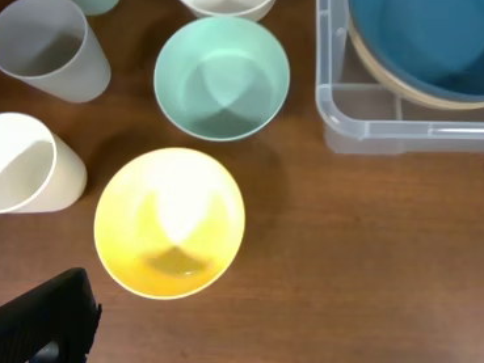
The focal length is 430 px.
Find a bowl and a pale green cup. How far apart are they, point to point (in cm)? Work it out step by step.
Bowl: at (168, 215), depth ≈ 38.4 cm
Pale green cup: at (221, 76), depth ≈ 42.3 cm
Difference in the image plane ≈ 13.7 cm
Depth difference = 42.3 - 38.4 = 3.9 cm
Total distance = √(difference in the image plane² + depth difference²) = √(13.7² + 3.9²) = 14.2 cm
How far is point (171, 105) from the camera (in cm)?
38.9
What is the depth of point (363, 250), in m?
0.386
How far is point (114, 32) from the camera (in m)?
0.434
